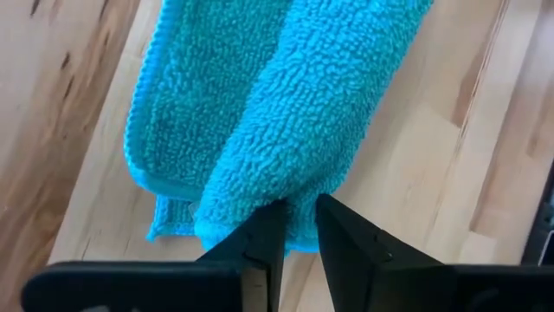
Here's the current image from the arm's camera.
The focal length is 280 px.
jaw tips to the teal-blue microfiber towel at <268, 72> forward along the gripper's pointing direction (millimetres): 14
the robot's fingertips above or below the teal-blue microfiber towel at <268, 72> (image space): below
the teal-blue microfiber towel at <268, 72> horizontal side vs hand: left
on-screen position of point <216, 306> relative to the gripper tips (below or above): below
